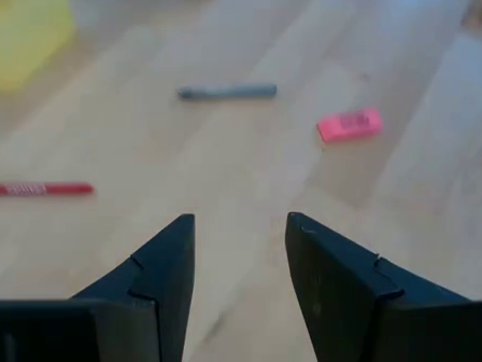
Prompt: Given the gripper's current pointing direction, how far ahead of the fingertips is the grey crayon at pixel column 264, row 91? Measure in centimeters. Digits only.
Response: 22.5

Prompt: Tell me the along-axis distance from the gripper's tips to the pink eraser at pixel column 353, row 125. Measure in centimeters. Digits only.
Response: 18.9

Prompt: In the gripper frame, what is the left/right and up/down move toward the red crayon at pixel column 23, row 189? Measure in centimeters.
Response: left 15.8 and down 5.3

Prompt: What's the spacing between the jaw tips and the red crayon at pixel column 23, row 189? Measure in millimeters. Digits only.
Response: 232

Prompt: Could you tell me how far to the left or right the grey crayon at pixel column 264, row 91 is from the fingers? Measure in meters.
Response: right 0.043

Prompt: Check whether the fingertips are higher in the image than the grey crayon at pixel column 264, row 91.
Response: no

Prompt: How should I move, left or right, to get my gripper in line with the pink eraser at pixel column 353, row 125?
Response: right

